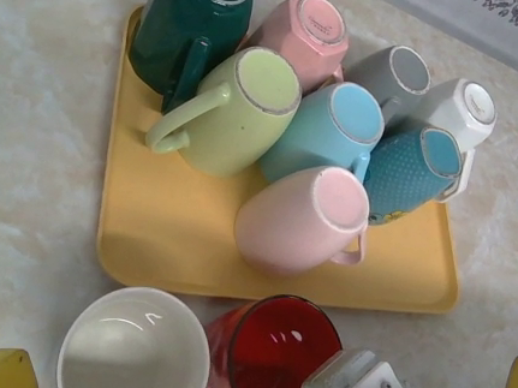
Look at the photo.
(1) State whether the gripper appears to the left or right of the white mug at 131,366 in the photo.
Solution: right
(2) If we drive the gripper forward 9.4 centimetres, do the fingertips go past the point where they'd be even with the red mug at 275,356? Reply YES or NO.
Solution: NO
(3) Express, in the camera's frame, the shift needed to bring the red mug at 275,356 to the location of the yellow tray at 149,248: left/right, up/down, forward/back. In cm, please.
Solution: left by 9.9 / up by 7.3 / forward by 4.0
